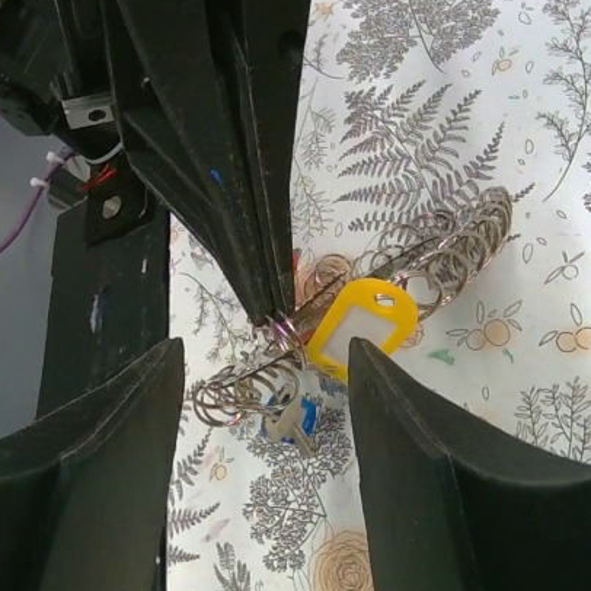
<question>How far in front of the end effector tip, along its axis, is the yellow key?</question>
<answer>Depth-wise, along the approach, the yellow key lies in front of the fingers by 0.4 inches.</answer>
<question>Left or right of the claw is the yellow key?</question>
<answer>To grasp the yellow key, the jaws have to slide right.</answer>
